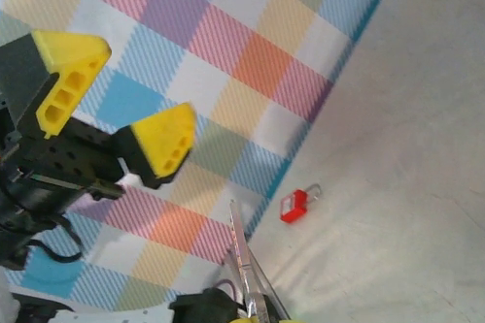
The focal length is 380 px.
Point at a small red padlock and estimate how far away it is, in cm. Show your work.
Pixel: (294, 203)
Endpoints: (280, 216), (319, 187)
Size in pixels = √((319 - 280)² + (216 - 187)²) = 49 px
Physical size ≈ 7.6 cm
Distance = focal length · physical size / size in pixels = 380 · 7.6 / 49 = 58.9 cm
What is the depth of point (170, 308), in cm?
45.9
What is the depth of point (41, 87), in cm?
20.0
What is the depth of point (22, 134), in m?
0.206
